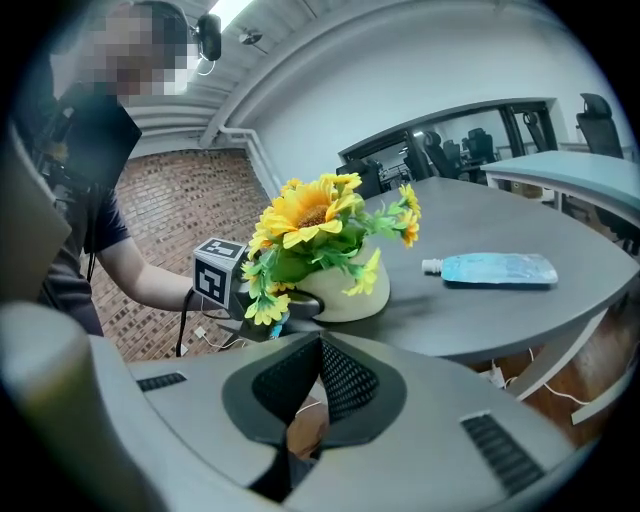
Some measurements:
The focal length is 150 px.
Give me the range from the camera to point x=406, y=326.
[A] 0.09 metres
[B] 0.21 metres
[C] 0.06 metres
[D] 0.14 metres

[D]

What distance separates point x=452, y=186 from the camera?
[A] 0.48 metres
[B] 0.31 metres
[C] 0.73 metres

[A]

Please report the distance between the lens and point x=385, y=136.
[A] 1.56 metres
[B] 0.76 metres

[A]

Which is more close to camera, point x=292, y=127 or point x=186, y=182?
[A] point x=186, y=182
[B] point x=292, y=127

[A]

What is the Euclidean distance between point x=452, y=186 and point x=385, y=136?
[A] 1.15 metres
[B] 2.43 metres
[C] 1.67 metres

[C]

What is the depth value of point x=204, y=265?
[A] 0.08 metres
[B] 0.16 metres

[B]

